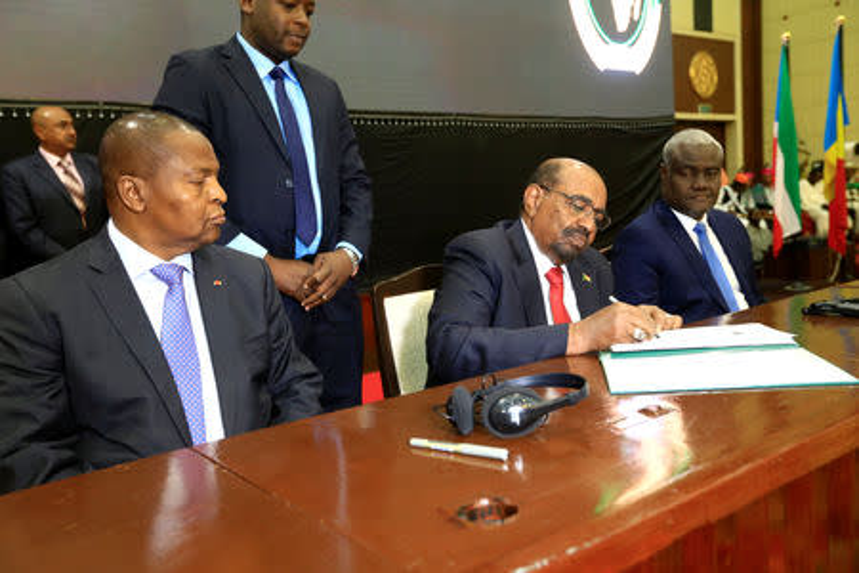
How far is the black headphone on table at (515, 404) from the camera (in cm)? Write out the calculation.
Edges: (443, 407), (585, 397)
True size ≈ 19.1 cm
Apparent size = √((585 - 443)² + (407 - 397)²) = 142 px
Focal length ≈ 730 px
Distance = focal length × true size / apparent size = 730 × 19.1 / 142 = 98.2 cm
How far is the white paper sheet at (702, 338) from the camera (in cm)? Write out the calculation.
Edges: (611, 346), (795, 338)
True size ≈ 36.7 cm
Apparent size = √((795 - 611)² + (346 - 338)²) = 184 px
Distance = focal length × true size / apparent size = 730 × 36.7 / 184 = 145.6 cm
